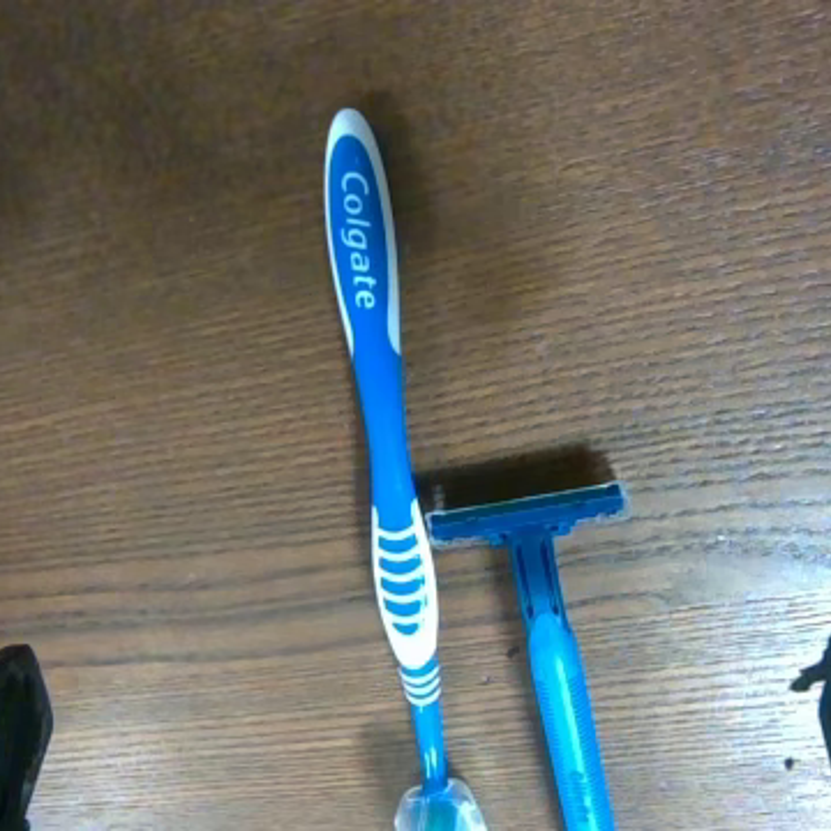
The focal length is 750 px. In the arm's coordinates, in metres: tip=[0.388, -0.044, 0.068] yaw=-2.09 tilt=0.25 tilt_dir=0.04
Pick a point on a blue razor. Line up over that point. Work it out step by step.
Blue razor: pixel (520, 522)
Spot straight below the gripper: (447, 511)
Gap right in the image: about 0.014 m
Gap up in the image: about -0.001 m
Image right, in the arm's axes = (cos(yaw), sin(yaw)) = (cos(-2.09), sin(-2.09)) = (-0.496, -0.868)
Image up, in the arm's axes = (-sin(yaw), cos(yaw)) = (0.868, -0.496)
Move = gap right * image right + gap up * image up = 0.014 * (-0.496, -0.868) + (-0.001) * (0.868, -0.496) = (-0.008, -0.012) m
Goal = tip + move = (0.388, -0.044) + (-0.008, -0.012) = (0.380, -0.056) m
Distance to move = sqrt((-0.008)^2 + (-0.012)^2) = 0.014 m
Lined up already (within 0.02 m)? 0.014 < 0.02, so yes
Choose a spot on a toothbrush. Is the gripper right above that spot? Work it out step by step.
Toothbrush: pixel (398, 534)
Spot straight below the gripper: (447, 511)
Gap right in the image: about -0.011 m
Gap up in the image: about -0.005 m
Image right, in the arm's axes = (cos(yaw), sin(yaw)) = (cos(-2.09), sin(-2.09)) = (-0.496, -0.868)
Image up, in the arm's axes = (-sin(yaw), cos(yaw)) = (0.868, -0.496)
Move = gap right * image right + gap up * image up = -0.011 * (-0.496, -0.868) + (-0.005) * (0.868, -0.496) = (0.001, 0.012) m
Goal = tip + move = (0.388, -0.044) + (0.001, 0.012) = (0.389, -0.032) m
Distance to move = sqrt(0.001^2 + 0.012^2) = 0.012 m
Lined up (within 0.02 m)? 0.012 < 0.02, so yes
